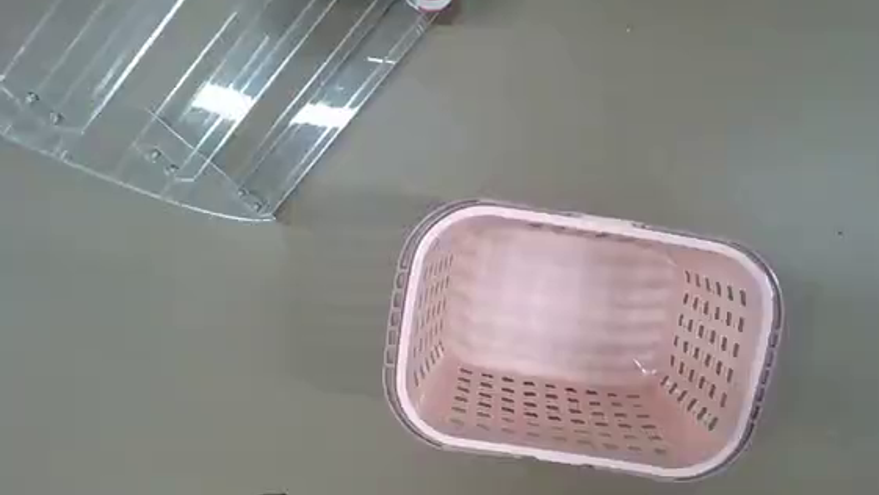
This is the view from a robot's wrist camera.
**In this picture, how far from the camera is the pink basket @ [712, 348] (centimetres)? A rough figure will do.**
About 55 centimetres.

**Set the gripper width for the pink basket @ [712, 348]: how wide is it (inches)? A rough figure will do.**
I'd put it at 8 inches.

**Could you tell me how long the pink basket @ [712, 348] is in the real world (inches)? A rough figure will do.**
Roughly 12 inches.

